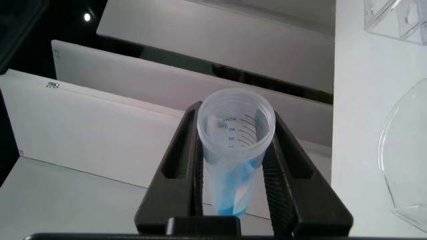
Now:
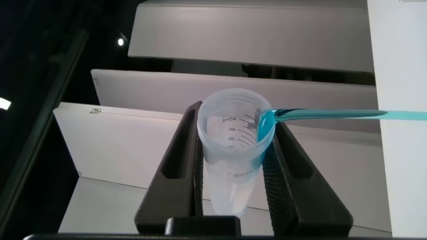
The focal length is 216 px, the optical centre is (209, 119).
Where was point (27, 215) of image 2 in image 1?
out of view
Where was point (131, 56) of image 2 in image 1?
[100, 34]
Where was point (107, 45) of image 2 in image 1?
[72, 18]
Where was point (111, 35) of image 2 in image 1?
[78, 8]
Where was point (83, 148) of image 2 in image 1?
[31, 125]
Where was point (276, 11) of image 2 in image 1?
[254, 20]
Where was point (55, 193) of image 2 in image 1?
out of view
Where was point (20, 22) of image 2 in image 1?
out of view
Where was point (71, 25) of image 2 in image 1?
out of view
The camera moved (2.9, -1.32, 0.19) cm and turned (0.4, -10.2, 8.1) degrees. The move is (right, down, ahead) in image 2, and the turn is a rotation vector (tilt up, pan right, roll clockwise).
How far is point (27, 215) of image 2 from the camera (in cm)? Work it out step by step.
Same point in image 1: out of view, so can't triangulate
Estimated depth ~ 240.9 cm
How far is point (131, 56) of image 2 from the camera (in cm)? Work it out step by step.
Same point in image 1: (100, 34)
Lens distortion: small
Corrected for the turn = (100, 34) rotated by (-0.4, 10.2, -8.1) degrees = (135, 54)
Disparity in x = 135 - 131 = 4 px, too small to triangulate
Estimated depth ~ 157.4 cm
